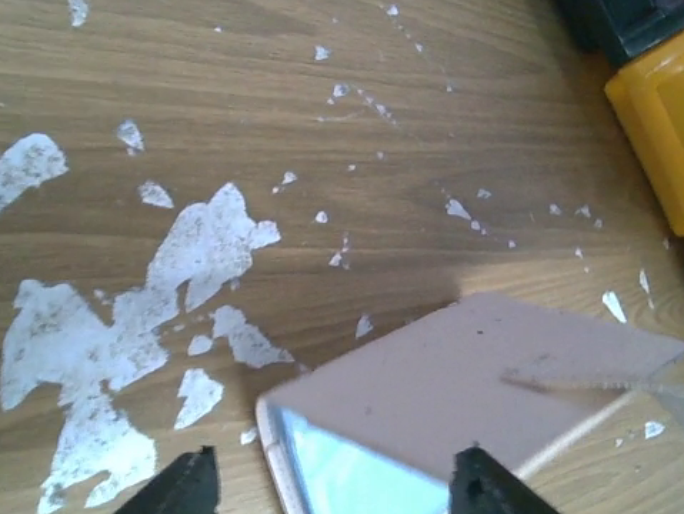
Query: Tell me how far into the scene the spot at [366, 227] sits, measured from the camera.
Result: about 21.2cm
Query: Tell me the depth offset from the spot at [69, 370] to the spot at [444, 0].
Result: about 10.8cm
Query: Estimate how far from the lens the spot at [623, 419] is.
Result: about 28.1cm
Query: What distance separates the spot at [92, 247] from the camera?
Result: about 15.7cm
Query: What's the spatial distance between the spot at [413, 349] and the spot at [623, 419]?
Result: about 16.1cm
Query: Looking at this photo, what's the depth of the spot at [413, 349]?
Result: about 18.5cm
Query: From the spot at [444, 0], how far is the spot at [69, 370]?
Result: about 21.7cm
